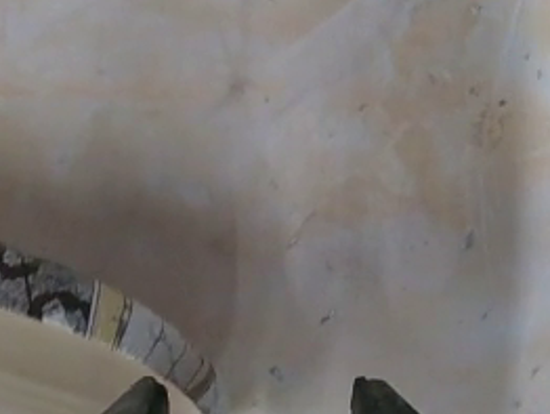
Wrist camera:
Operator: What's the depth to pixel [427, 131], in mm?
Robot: around 163 mm
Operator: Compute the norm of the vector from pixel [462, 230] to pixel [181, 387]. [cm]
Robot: around 6.4 cm
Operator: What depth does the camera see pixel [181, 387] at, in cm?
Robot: around 13.8 cm
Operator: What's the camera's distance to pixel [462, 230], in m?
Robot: around 0.162 m
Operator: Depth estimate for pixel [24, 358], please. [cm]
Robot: around 18.8 cm
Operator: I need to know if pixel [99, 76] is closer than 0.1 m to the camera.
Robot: no
